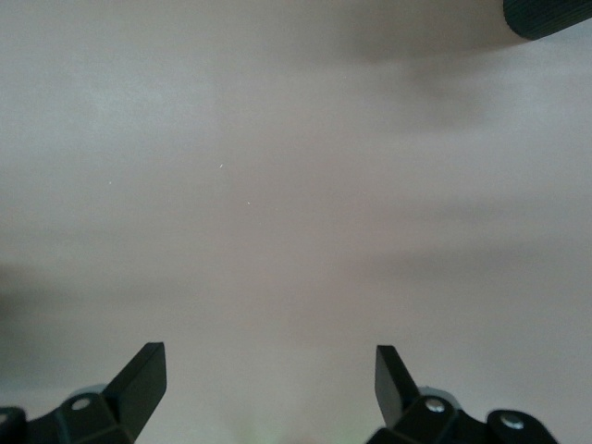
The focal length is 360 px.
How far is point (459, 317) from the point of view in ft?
1.936

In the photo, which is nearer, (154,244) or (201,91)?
(201,91)

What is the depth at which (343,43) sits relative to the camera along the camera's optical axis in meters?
0.495

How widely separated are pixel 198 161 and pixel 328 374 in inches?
16.37

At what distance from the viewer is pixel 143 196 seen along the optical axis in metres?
0.548

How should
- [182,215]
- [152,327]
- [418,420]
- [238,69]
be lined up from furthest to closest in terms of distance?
1. [152,327]
2. [182,215]
3. [238,69]
4. [418,420]

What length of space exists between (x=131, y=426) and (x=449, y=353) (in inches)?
23.47

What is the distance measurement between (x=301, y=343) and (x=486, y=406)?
0.352 metres

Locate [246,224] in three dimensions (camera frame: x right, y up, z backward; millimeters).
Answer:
(-80, -1, -557)

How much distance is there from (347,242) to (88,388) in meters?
0.524

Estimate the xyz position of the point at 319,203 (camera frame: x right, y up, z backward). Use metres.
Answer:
(0.032, 0.031, -0.548)

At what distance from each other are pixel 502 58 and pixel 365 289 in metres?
0.391

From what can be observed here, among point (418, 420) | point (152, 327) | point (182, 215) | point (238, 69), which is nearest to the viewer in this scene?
point (418, 420)

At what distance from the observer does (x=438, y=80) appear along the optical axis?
50.5 cm

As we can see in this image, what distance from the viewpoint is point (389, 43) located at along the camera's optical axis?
1.621ft

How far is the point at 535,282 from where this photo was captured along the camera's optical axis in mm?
574

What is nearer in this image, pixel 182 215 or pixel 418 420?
pixel 418 420

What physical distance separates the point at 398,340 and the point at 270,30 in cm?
52.1

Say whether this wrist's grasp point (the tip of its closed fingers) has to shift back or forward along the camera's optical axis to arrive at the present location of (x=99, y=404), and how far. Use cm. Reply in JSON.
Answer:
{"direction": "back", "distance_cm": 5.9}

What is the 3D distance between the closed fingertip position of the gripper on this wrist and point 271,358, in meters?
0.481

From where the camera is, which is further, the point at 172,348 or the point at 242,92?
the point at 172,348

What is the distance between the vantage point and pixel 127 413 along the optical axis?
0.386ft

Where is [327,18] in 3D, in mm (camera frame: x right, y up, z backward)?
(41, 281, -488)

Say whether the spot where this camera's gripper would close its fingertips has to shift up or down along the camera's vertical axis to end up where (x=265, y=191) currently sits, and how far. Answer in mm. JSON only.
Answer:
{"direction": "up", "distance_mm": 108}

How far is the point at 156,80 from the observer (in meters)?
0.509

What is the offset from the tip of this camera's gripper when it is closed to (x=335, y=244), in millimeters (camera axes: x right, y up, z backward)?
(69, 26, -399)

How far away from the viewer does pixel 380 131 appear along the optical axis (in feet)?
1.713
